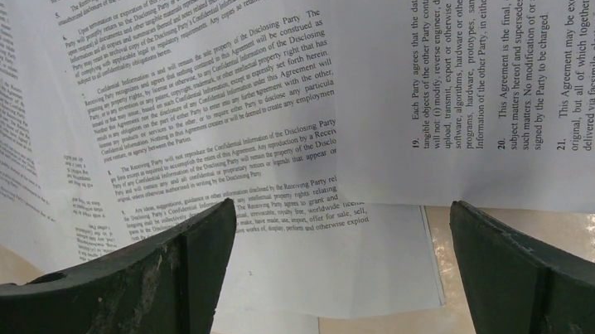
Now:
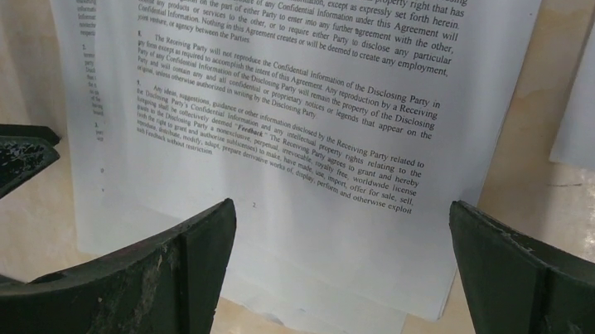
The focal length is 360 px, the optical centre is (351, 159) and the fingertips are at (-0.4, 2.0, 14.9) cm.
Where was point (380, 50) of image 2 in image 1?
[279, 98]
